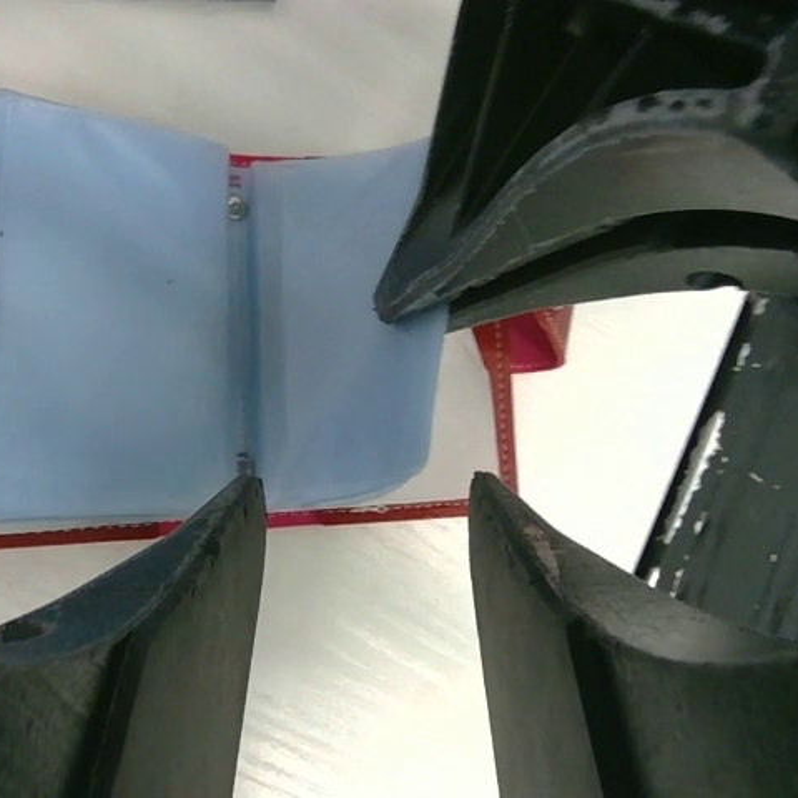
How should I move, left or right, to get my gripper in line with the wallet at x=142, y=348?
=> left
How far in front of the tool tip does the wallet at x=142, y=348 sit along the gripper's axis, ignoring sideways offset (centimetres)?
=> 4.0
